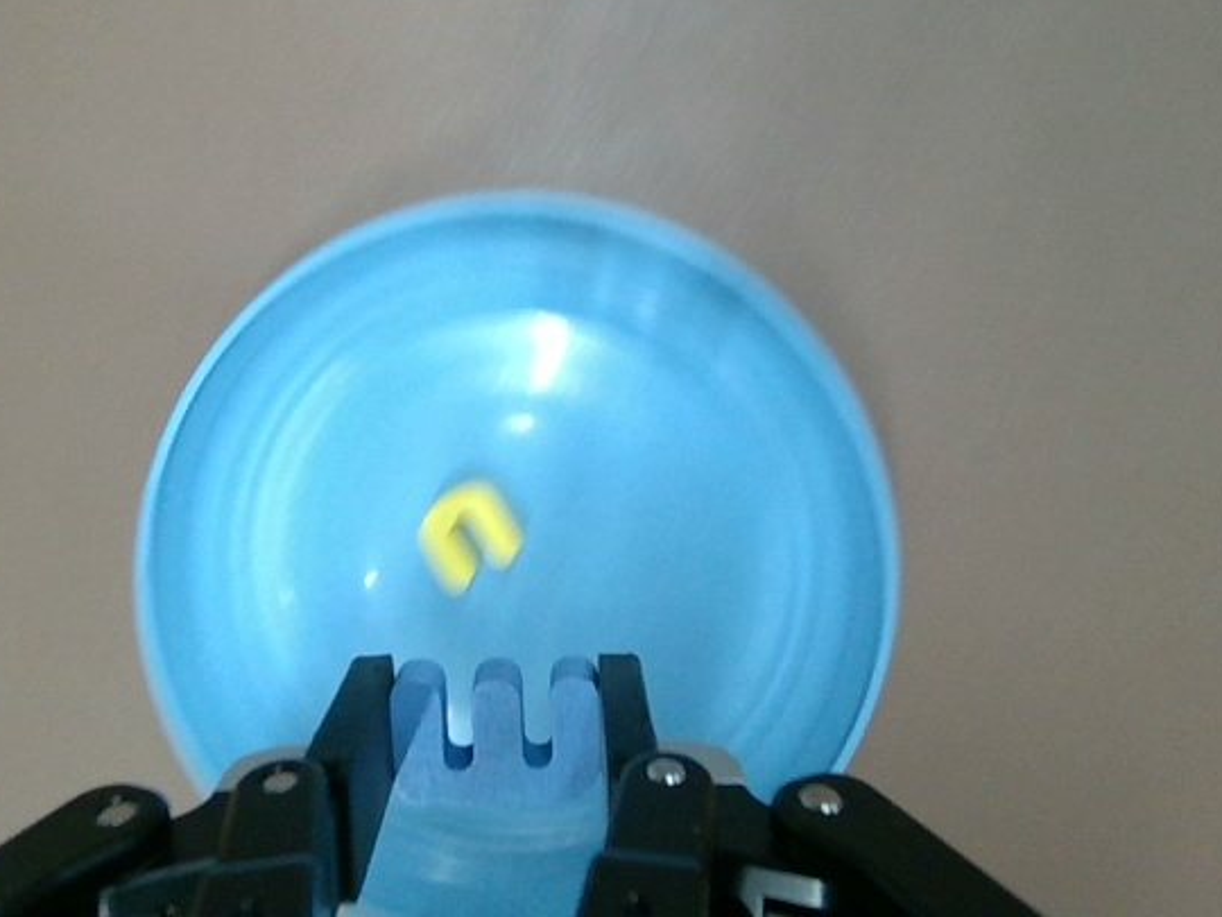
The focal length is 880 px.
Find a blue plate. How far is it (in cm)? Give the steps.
Position in the image: (555, 349)
Endpoints: (149, 486), (891, 498)
Apparent size = √((891 - 149)² + (498 - 486)²) = 742 px
Actual size ≈ 19.1 cm
Distance from the camera = focal length × actual size / apparent size = 880 × 19.1 / 742 = 22.7 cm
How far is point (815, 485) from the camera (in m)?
0.24
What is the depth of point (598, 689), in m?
0.14
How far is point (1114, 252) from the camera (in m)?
0.24
